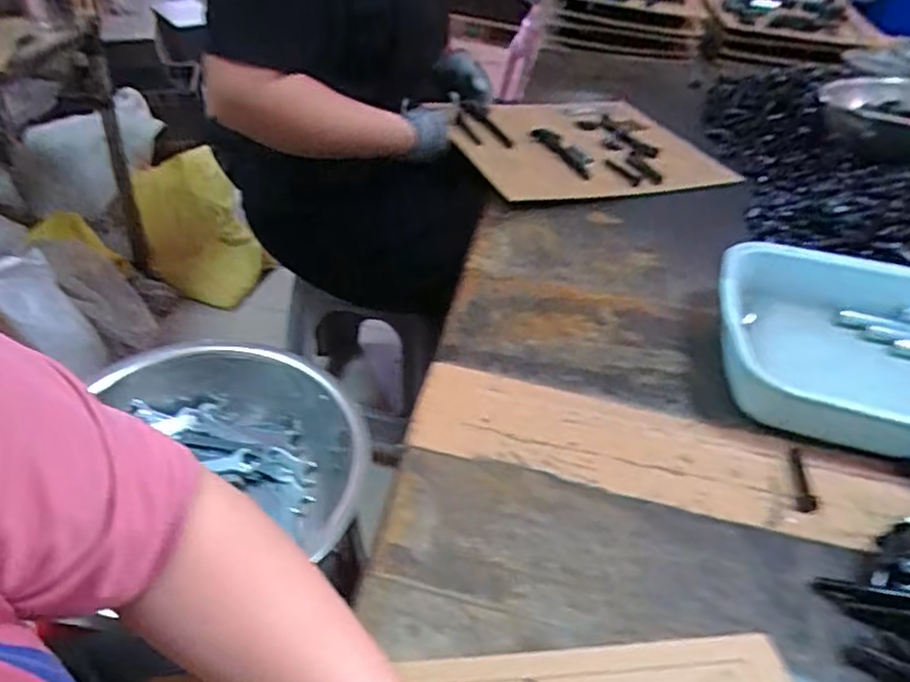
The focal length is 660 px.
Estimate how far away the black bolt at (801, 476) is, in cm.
51.4
